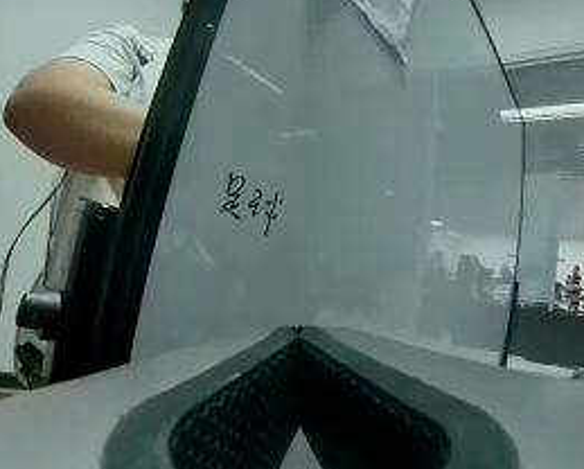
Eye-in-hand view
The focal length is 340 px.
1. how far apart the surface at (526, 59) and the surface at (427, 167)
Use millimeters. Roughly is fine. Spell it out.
One thousand nine hundred nineteen millimetres.
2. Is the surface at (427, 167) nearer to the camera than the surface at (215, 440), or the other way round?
The surface at (215, 440).
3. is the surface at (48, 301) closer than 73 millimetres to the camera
No.
